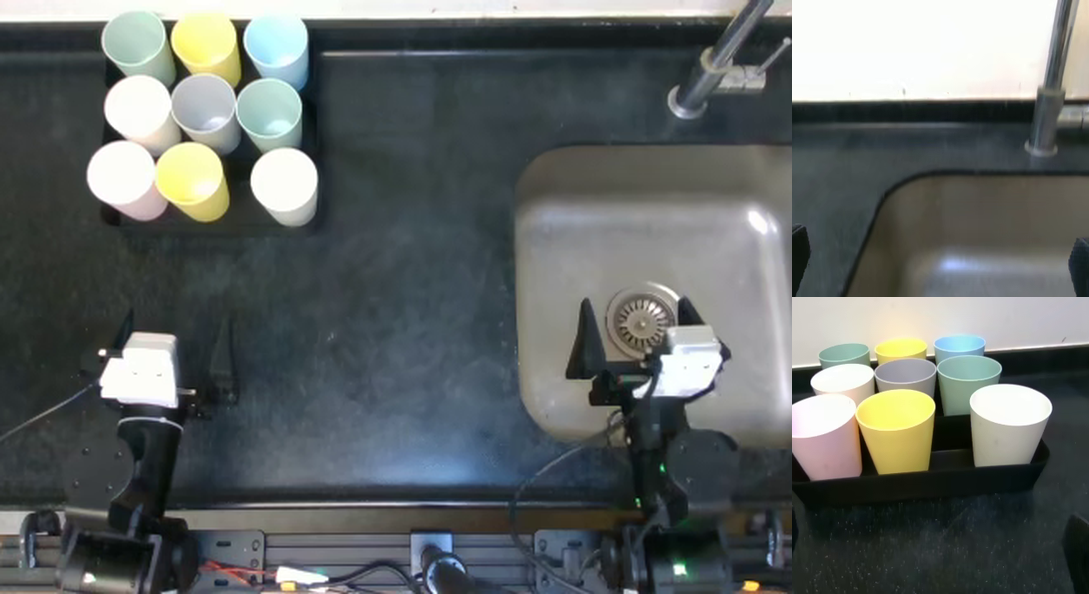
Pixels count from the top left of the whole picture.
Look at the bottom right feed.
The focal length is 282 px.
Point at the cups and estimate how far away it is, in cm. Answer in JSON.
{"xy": [904, 411], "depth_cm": 30.1}
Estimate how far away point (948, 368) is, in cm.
35.2
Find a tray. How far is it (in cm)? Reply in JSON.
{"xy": [921, 477], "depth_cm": 26.6}
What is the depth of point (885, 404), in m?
0.294
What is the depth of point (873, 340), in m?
0.449
